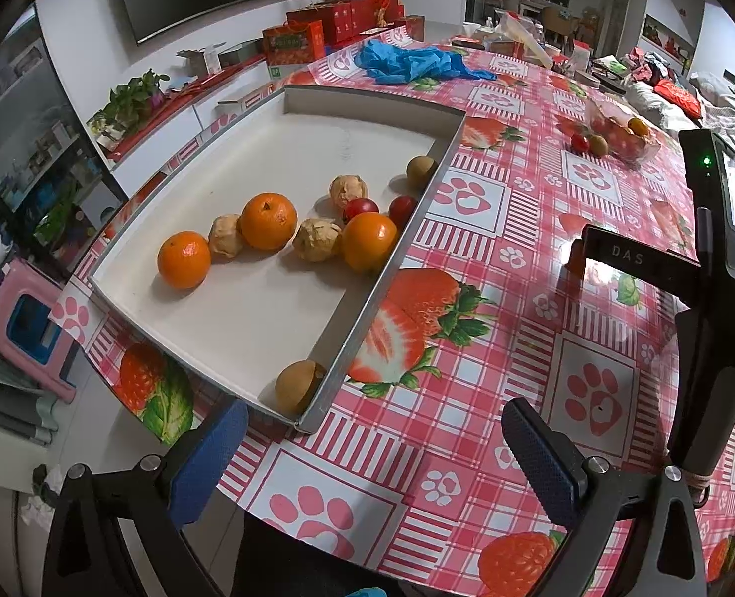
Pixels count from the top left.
Prompt: camera to the grey tray near (x=421, y=208) distance pls
Roughly is fine. Tell me briefly.
Response: About 19 cm from the camera.

Prompt: How far is the point at (x=356, y=364) to the grey tray near (x=421, y=208)? Roughly is fine. Tell me briefly.
Response: Straight line: 10 cm.

Prompt: The point at (x=426, y=430) and the point at (x=291, y=503): distance? Roughly is fine. Tell me briefly.
Response: roughly 8 cm

Prompt: Say the depth of the point at (x=391, y=429). Roughly is fine. Tell me briefly.
Response: Estimated at 14 cm.

Prompt: For this image, determine the depth of the point at (x=426, y=88). Roughly is fine. Tell me briefly.
Response: Approximately 34 cm.

